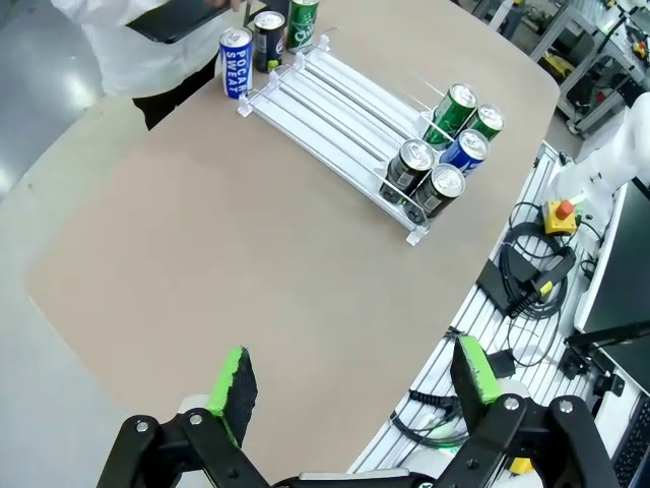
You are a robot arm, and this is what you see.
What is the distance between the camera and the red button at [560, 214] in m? 0.745 m
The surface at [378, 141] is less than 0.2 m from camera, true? no
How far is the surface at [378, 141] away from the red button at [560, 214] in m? 0.490 m
